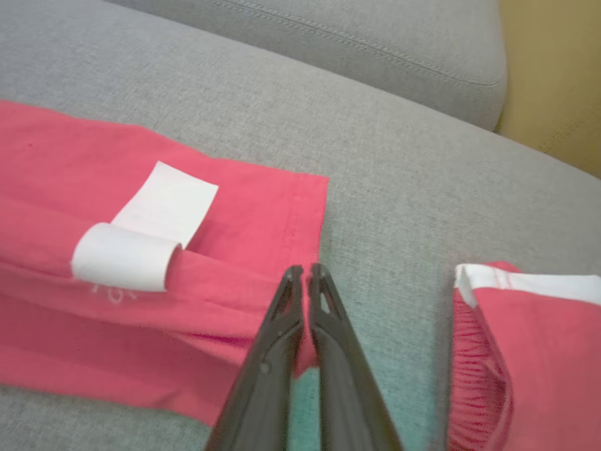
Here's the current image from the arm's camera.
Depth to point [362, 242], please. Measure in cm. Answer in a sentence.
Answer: Point [362, 242] sits about 16.6 centimeters away.
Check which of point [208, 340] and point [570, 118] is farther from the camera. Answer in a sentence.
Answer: Point [570, 118] lies farther out.
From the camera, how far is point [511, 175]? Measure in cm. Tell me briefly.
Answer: Maybe 23.8 centimeters.
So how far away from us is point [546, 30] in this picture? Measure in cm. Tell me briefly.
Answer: Roughly 39.6 centimeters.
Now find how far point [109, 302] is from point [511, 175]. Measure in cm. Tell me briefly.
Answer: About 27.1 centimeters apart.
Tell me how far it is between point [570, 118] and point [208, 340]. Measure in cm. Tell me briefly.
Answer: Roughly 44.1 centimeters.
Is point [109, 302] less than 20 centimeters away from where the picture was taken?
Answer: Yes
